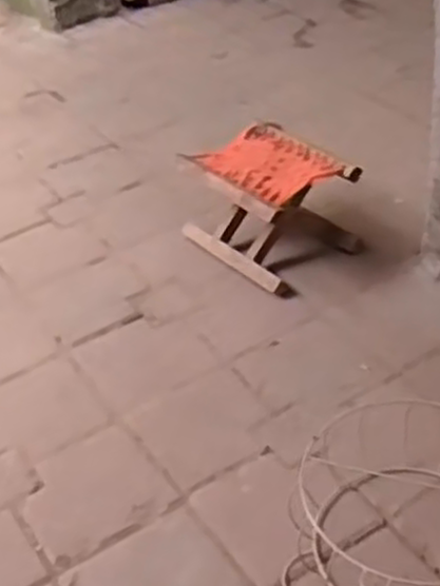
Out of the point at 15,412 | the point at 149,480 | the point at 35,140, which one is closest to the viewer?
the point at 149,480

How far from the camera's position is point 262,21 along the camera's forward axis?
269.6cm

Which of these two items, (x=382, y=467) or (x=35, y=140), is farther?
(x=35, y=140)

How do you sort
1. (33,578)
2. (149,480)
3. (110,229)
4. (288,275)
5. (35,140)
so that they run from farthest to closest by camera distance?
(35,140), (110,229), (288,275), (149,480), (33,578)

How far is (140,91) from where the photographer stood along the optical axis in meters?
2.414

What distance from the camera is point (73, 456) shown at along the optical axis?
1279mm

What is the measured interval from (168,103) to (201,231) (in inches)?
30.11

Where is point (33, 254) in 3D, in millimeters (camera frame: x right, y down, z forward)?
(-386, -78, 1736)

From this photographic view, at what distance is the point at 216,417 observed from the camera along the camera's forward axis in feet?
4.253

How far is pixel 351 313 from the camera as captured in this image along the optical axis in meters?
1.477

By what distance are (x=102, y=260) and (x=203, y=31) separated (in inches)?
48.83

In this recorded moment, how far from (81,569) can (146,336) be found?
496 millimetres

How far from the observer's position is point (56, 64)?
2.589m

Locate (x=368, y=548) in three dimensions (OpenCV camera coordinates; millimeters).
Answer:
(199, 343, 1076)

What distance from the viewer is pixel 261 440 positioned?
124.8cm

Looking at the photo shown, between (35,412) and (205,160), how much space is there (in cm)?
56.7

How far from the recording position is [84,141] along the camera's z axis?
220.3cm

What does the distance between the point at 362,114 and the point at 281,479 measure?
114.1 cm

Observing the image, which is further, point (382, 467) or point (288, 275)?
point (288, 275)

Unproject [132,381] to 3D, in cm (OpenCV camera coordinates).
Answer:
(-14.8, 15.0, 139.6)

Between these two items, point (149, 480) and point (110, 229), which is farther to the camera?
point (110, 229)

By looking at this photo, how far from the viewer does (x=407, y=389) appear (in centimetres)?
132.2

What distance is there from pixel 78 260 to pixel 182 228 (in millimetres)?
222
